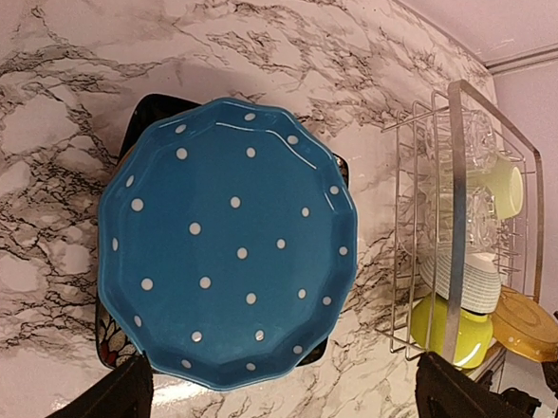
The distance between the camera and the blue plate at (228, 243) comes out to 21.1 cm.
The straight-line distance between the spot at (171, 382) and the blue plate at (228, 243) is 12.6 cm.
The estimated depth of the spot at (204, 45) from the camera is 24.3 cm.
How much farther the spot at (365, 293) is than the spot at (278, 153) from the camera: 10.0 cm.
The spot at (230, 388) has a depth from the camera of 18.8 cm.
The spot at (77, 340) sits 18.4 cm from the camera.
